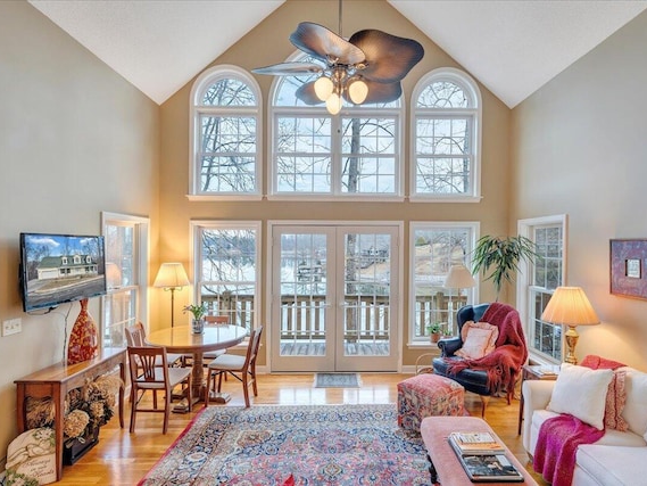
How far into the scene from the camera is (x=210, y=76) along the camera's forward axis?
5.20 meters

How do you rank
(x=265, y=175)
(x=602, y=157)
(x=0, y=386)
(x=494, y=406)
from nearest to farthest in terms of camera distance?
(x=0, y=386) < (x=602, y=157) < (x=494, y=406) < (x=265, y=175)

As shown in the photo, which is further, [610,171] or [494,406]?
[494,406]

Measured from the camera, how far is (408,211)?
16.8ft

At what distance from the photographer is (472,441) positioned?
240cm

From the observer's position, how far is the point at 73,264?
335 cm

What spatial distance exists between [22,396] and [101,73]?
10.2 feet

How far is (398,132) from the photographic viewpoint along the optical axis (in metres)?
5.17

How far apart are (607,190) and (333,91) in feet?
8.42

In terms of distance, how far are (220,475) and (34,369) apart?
67.3 inches

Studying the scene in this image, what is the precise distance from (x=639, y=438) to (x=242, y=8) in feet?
18.2

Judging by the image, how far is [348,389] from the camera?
4.54m

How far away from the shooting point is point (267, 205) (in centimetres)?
514

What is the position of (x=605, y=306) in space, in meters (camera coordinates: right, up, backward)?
(2.48, -0.56, -3.22)

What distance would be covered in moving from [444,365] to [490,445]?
1694 millimetres

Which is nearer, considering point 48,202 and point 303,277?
point 48,202

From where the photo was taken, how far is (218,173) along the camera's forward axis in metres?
5.25

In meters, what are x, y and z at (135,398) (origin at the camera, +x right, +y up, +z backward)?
(-1.78, -1.48, -3.62)

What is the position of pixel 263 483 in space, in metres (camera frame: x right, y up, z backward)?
(-0.45, -1.79, -2.80)

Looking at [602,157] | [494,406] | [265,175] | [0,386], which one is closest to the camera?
[0,386]

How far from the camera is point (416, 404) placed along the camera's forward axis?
3.42 m

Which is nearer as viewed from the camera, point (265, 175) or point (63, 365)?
point (63, 365)

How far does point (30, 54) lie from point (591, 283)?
518 centimetres
